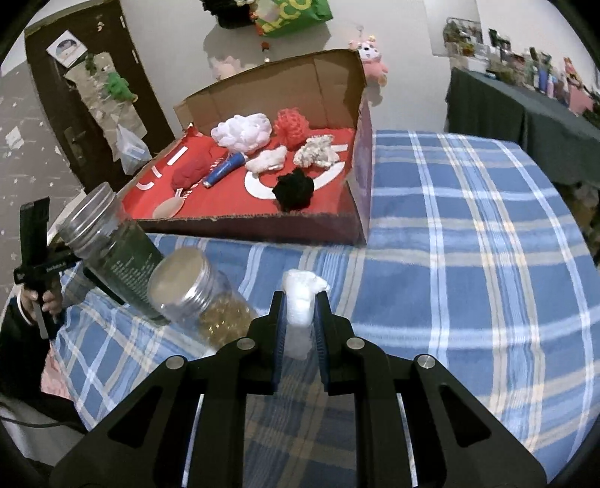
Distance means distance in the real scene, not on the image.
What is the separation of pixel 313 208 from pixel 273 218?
65 millimetres

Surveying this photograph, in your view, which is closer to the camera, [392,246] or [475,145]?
[392,246]

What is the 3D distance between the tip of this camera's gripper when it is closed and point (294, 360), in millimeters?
41

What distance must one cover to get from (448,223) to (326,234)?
112 millimetres

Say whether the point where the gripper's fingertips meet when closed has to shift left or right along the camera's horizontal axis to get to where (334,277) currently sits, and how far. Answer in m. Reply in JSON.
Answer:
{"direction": "right", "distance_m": 0.026}

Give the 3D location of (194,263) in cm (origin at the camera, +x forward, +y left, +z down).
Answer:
(10.9, 5.2, 1.2)

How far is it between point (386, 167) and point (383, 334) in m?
0.20

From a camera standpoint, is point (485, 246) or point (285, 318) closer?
point (285, 318)

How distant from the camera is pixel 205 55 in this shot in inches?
37.97

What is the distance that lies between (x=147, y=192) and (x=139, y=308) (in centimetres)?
25.7

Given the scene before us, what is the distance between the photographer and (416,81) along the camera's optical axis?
32.40 inches

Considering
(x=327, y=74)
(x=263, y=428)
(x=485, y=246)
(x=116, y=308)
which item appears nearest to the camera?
(x=263, y=428)

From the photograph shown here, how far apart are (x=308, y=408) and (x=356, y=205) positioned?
13.3 centimetres

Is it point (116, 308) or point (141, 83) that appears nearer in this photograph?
point (116, 308)

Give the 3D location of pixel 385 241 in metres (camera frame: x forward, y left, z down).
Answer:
(0.181, -0.072, 0.002)

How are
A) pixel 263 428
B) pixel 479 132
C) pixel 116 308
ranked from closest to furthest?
pixel 263 428 → pixel 116 308 → pixel 479 132

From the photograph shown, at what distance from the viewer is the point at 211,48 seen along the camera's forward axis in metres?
0.92

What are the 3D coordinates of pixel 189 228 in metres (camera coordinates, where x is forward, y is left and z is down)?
(0.227, 0.115, -0.011)

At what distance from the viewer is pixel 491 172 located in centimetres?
20.1

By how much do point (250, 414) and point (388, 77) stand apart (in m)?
1.26

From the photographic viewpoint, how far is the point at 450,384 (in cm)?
5.1

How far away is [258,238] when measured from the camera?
0.686 ft

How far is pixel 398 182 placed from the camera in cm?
23.0

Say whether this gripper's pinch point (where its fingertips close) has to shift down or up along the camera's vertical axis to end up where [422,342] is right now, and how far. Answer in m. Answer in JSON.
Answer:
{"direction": "down", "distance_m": 0.027}

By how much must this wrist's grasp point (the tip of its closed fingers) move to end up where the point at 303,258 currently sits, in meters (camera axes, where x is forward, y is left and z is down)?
(0.059, -0.004, -0.021)

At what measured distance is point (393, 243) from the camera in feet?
0.58

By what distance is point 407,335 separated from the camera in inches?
4.90
